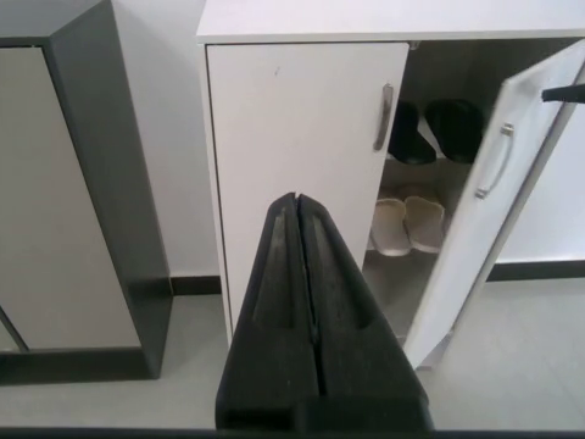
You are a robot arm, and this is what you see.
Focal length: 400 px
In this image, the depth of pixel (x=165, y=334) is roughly 1011 millimeters.
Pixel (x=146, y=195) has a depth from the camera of 878 millimeters.
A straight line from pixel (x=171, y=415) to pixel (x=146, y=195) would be 497 millimeters long.
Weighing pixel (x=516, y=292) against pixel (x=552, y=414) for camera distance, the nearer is pixel (x=552, y=414).
